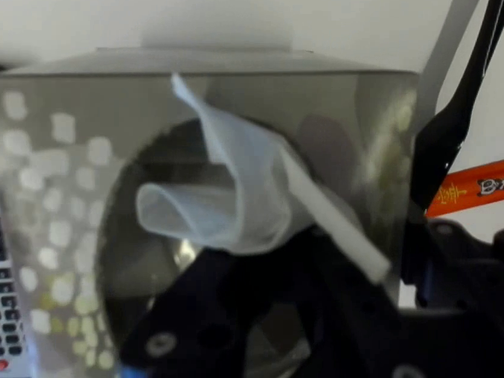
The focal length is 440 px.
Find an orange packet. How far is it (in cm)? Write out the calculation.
Location: (488, 185)
Opposite edges: (479, 166), (488, 203)
Size in the image = sqrt((488 - 479)^2 + (203 - 166)^2) = 38 px
Physical size ≈ 2.7 cm
Distance from the camera = focal length * physical size / size in the image = 440 * 2.7 / 38 = 31.3 cm
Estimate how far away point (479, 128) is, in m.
0.289
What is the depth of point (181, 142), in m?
0.122
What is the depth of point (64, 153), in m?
0.117
